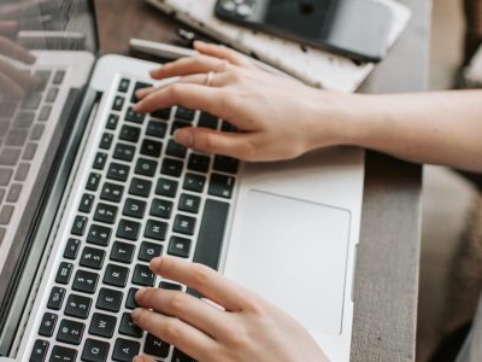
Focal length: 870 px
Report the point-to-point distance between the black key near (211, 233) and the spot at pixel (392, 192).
0.155 meters
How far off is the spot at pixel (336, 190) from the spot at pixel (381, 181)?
0.044 meters
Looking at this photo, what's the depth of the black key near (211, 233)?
0.667 meters
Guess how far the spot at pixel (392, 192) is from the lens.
0.703 meters
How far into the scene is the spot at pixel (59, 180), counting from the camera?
0.679 meters
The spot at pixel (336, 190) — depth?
0.690 meters
